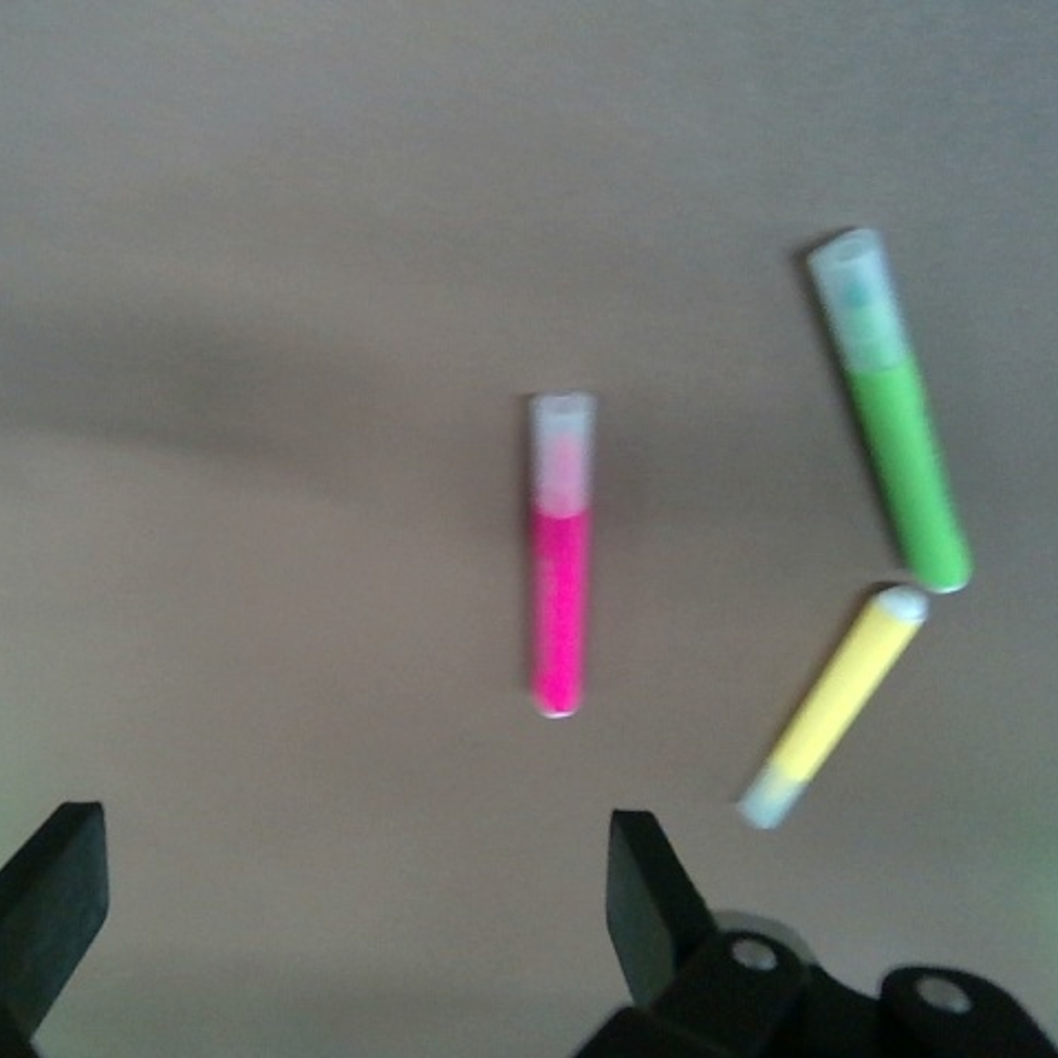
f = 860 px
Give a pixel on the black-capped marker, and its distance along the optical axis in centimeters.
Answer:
no black-capped marker visible
